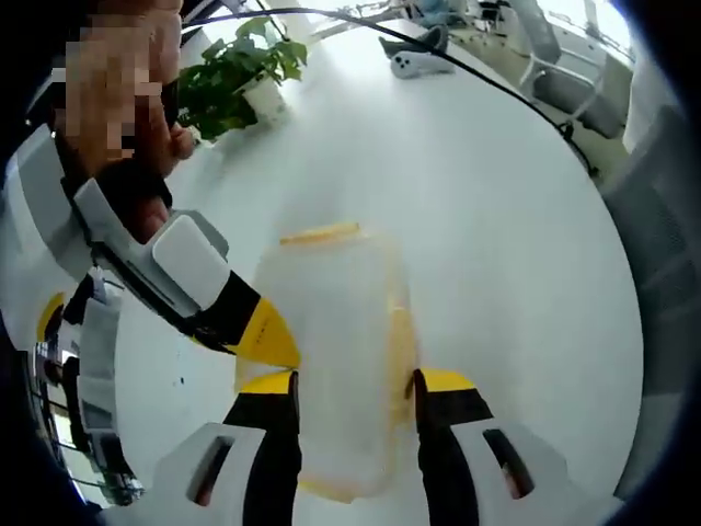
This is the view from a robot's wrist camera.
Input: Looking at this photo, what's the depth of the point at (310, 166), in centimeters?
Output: 31.7 cm
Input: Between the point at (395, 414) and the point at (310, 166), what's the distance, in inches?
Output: 12.8 in
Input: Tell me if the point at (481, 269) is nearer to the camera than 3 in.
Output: nope
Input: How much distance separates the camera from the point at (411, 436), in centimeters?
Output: 14.4 cm
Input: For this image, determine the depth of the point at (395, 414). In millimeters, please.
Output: 156 mm
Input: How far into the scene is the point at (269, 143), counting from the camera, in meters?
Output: 0.408 m
